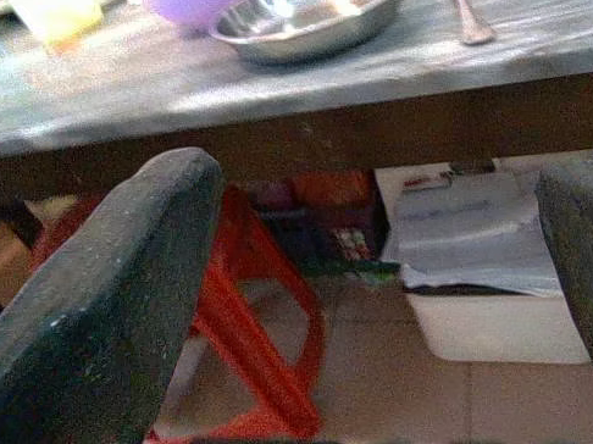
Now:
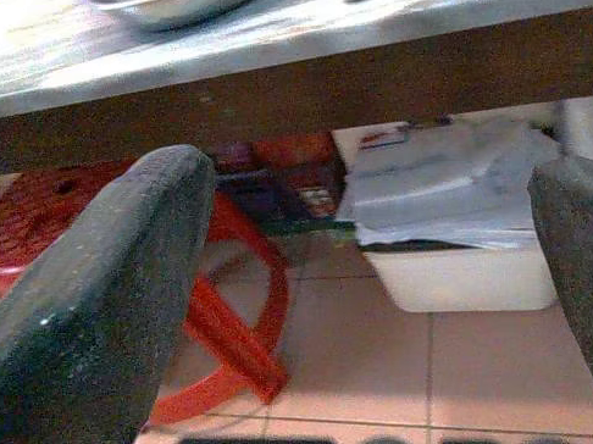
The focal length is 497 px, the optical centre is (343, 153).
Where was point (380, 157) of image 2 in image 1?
[424, 201]
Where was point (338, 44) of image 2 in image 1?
[463, 81]
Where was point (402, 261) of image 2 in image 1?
[443, 306]
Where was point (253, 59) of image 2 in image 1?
[376, 92]
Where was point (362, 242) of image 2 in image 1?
[409, 283]
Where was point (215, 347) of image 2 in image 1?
[255, 383]
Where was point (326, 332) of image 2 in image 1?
[360, 376]
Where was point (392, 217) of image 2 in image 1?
[438, 260]
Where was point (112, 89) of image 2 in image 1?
[235, 115]
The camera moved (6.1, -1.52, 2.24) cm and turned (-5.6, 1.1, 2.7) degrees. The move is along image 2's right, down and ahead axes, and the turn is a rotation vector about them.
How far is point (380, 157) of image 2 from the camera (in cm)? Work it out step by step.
Same point in image 1: (424, 201)
Lens distortion: small
Corrected for the turn = (424, 201) rotated by (5.6, -1.1, -2.7) degrees = (415, 149)
Parallax in x = 415 - 380 = 35 px
Pixels from centre = 415 - 343 = 72 px
Depth = (focal length * move right - pixels from centre * move ahead) / parallax = (497 * 6.1 - 72 * 2.24) / 35 = (3031.7 - 161.28) / 35 = 2870.42 / 35 = 82.0 cm
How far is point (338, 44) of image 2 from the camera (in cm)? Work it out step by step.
Same point in image 1: (463, 81)
Lens distortion: small
Corrected for the turn = (463, 81) rotated by (5.6, -1.1, -2.7) degrees = (450, 25)
Parallax in x = 450 - 338 = 112 px
Pixels from centre = 450 - 343 = 107 px
Depth = (focal length * move right - pixels from centre * move ahead) / parallax = (497 * 6.1 - 107 * 2.24) / 112 = (3031.7 - 239.68) / 112 = 2792.02 / 112 = 24.9 cm
